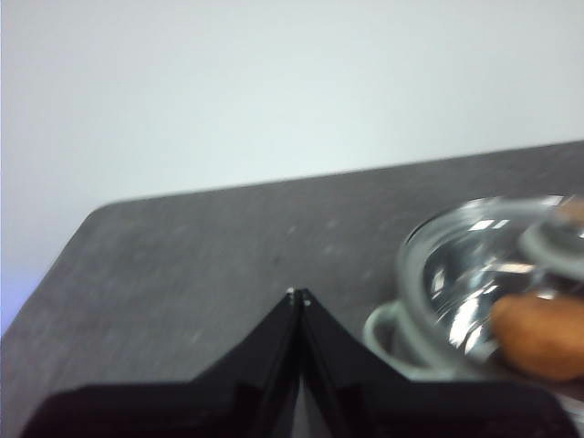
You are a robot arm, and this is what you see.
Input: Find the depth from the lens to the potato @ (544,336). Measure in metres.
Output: 0.306
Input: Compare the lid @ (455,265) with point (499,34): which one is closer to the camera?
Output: lid @ (455,265)
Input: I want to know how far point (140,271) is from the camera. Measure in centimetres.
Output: 59.7
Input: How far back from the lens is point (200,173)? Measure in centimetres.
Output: 78.9
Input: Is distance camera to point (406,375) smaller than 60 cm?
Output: yes
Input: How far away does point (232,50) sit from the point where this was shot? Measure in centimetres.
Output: 68.9
